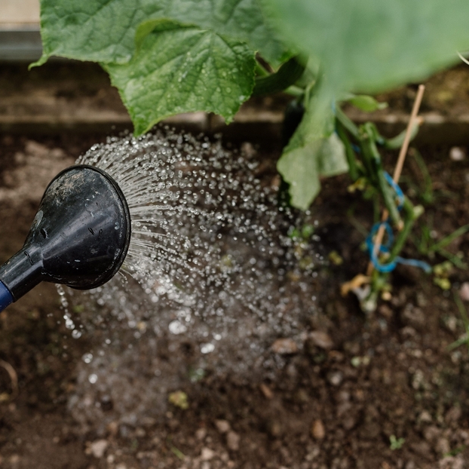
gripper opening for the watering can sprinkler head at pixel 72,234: 89 mm
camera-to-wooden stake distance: 917 mm
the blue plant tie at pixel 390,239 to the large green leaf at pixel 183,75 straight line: 463 mm
